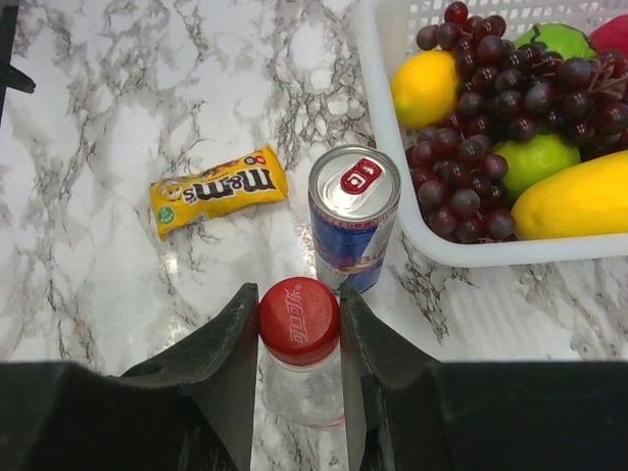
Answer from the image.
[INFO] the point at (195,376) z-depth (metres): 0.07
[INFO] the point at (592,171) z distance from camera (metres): 0.25
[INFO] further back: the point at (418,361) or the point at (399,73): point at (399,73)
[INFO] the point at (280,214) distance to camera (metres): 0.37
